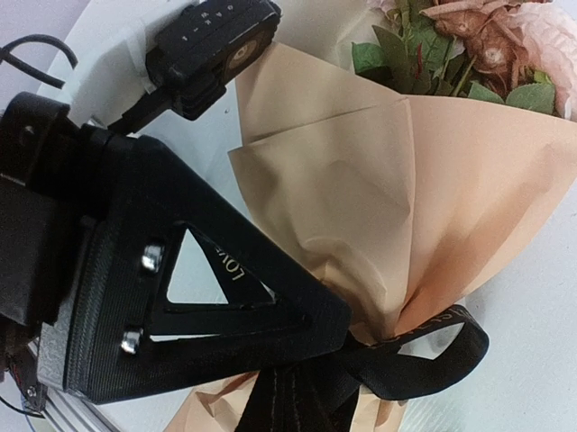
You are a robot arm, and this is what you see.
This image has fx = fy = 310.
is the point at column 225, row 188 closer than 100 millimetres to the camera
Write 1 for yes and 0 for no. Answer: 0
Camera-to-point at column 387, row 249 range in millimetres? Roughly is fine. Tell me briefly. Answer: The point at column 387, row 249 sits about 113 millimetres away.
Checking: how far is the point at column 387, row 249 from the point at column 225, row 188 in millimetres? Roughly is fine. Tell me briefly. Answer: Estimated: 145 millimetres.
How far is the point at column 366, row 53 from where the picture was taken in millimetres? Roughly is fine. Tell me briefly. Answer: About 145 millimetres.
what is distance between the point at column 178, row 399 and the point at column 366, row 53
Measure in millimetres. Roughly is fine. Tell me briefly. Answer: 288 millimetres or so.
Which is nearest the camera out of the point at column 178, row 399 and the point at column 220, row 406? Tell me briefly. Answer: Closer: the point at column 220, row 406
